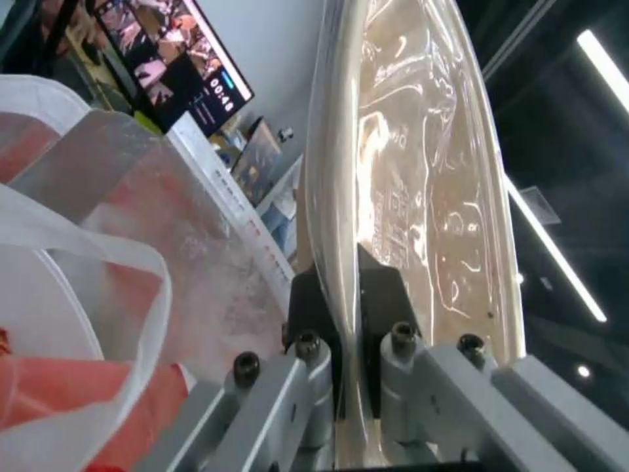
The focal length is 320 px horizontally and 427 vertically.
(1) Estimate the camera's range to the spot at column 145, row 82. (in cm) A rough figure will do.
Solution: approximately 134 centimeters
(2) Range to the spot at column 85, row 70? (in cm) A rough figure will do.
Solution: approximately 123 centimeters
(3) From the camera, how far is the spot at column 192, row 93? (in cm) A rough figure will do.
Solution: approximately 135 centimeters
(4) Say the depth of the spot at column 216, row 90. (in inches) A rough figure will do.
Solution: approximately 54 inches
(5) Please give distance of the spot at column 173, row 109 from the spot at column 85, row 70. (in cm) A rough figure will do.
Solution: approximately 34 centimeters
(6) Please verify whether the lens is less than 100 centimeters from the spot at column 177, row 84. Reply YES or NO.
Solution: NO
